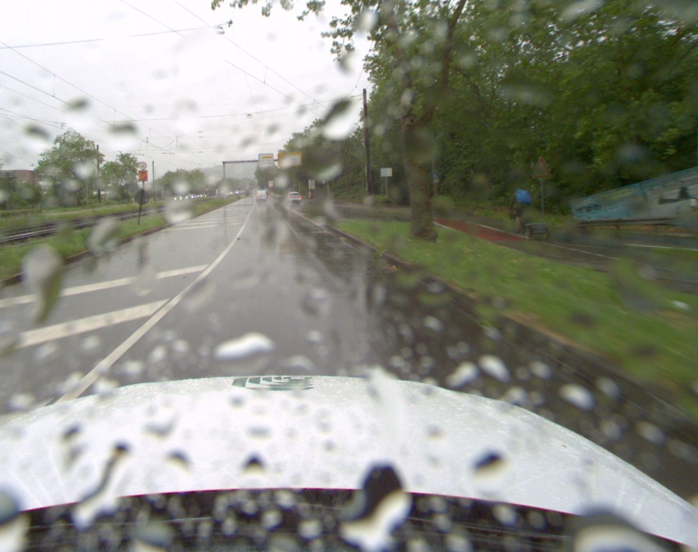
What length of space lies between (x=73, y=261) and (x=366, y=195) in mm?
43569

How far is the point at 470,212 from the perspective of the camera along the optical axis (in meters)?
32.4

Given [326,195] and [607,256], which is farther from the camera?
[326,195]

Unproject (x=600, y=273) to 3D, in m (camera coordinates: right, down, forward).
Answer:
(4.16, -0.13, 9.34)

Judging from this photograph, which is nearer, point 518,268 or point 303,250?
point 518,268

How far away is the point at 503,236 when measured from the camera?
18.3m

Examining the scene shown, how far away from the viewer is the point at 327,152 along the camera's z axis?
2383 inches

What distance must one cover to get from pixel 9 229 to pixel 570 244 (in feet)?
77.8

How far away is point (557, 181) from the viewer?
28928 mm

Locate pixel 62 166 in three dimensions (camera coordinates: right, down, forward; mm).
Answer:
(-46031, -16837, 70748)

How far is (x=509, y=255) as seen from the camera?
11.5 metres

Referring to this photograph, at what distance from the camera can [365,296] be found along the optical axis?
7.30 m

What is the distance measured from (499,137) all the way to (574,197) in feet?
17.8

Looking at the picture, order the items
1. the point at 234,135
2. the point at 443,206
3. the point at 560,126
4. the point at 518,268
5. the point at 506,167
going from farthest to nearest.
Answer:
1. the point at 234,135
2. the point at 443,206
3. the point at 506,167
4. the point at 560,126
5. the point at 518,268

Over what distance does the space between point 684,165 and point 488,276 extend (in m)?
19.6

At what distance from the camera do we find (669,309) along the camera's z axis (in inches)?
271

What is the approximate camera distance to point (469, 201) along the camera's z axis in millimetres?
34264

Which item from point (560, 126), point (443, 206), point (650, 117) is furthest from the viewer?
point (443, 206)

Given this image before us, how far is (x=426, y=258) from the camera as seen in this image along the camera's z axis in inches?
375

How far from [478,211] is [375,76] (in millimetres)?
20319

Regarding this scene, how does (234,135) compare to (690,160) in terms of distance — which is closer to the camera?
(690,160)

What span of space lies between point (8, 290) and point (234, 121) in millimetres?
66560

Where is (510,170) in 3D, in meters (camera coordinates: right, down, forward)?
(10.02, -6.79, 32.81)
